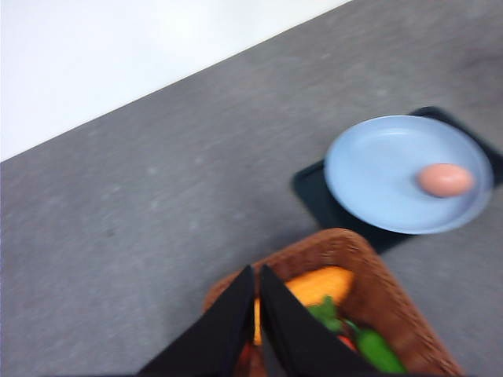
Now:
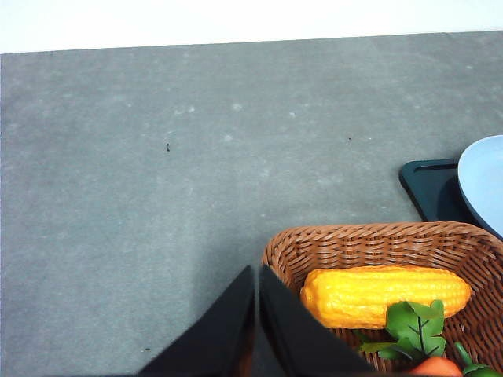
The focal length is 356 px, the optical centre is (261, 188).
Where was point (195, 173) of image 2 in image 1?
[139, 248]
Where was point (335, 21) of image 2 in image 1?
[206, 53]
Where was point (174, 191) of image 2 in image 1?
[129, 270]
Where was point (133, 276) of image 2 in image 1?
[124, 352]
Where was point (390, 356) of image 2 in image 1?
hidden
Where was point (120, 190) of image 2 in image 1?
[87, 287]
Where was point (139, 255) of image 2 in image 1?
[123, 335]
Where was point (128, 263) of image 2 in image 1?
[117, 344]
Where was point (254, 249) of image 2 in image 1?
[204, 295]
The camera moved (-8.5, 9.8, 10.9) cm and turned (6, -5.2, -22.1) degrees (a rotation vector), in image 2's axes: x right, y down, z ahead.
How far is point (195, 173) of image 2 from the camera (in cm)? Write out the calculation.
Same point in image 1: (139, 248)
Lens distortion: small
Without the rotation = (139, 248) rotated by (-6, 5.2, 22.1) degrees = (151, 240)
Disparity in y = 240 - 173 = 67 px
Pixels from centre = 240 - 188 = 52 px
Depth = (focal length * move down - pixels from centre * move ahead) / disparity = (356 * 9.8 - 52 * 10.9) / 67 = (3488.8 - 566.8) / 67 = 2922 / 67 = 43.6 cm
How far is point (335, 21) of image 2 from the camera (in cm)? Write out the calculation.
Same point in image 1: (206, 53)
Lens distortion: small
Without the rotation = (206, 53) rotated by (-6, 5.2, 22.1) degrees = (285, 90)
Disparity in y = 90 - 21 = 69 px
Pixels from centre = 90 - 188 = -98 px
Depth = (focal length * move down - pixels from centre * move ahead) / disparity = (356 * 9.8 - (-98) * 10.9) / 69 = (3488.8 - (-1068.2)) / 69 = 4557 / 69 = 66.0 cm
